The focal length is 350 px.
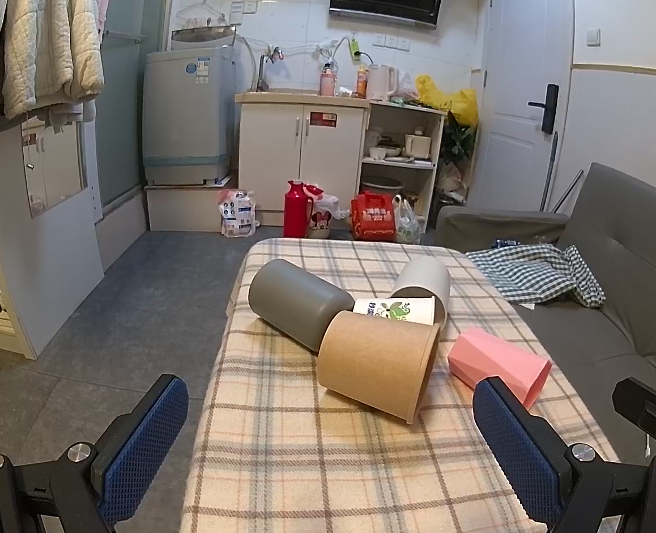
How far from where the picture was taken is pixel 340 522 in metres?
0.195

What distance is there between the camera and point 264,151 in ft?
6.252

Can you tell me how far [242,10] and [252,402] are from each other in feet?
8.002

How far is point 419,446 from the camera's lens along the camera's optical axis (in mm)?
260

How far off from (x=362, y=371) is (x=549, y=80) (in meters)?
1.777

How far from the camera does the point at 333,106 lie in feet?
5.959

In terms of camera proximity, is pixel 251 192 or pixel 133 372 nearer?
pixel 133 372

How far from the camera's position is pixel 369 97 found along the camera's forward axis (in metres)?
1.944

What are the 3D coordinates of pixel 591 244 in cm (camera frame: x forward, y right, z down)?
(96.6, 92.4, -8.5)

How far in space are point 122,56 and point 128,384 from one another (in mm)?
1576

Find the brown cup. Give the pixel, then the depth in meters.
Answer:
(377, 365), 0.260 meters

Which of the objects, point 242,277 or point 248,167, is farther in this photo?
point 248,167

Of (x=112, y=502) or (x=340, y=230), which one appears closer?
(x=112, y=502)

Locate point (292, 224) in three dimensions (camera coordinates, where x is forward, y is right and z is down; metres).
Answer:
(1.800, -0.184, -0.218)

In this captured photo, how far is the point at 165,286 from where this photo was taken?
1.412m

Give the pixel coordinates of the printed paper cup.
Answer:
[395,311]

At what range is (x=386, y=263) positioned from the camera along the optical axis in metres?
0.575

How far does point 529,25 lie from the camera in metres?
1.328

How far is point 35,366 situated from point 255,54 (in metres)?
2.124
